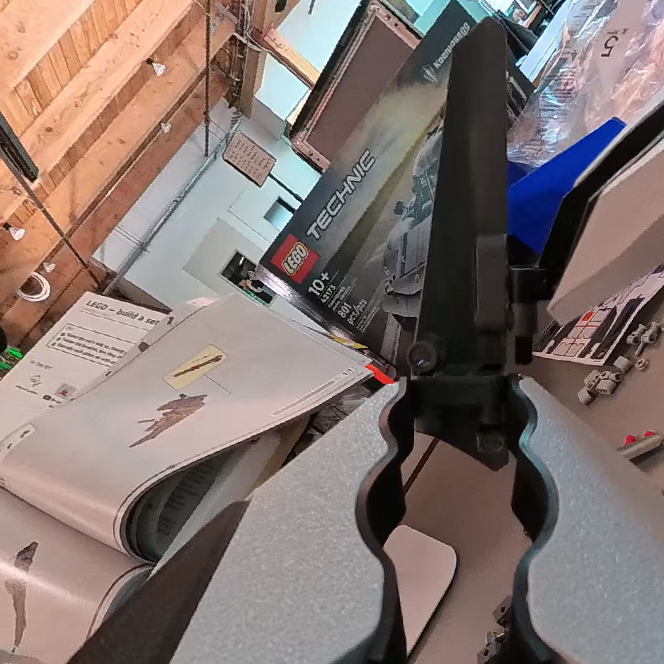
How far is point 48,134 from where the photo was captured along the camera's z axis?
5997 mm

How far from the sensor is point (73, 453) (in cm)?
45.0

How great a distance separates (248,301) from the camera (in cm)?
58.1

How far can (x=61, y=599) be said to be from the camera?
1.280ft

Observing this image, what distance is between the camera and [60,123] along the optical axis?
6.035m

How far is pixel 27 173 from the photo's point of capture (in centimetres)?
529.8

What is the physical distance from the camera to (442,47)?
721mm

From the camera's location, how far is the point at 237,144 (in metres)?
4.826

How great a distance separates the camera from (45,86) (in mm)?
5806
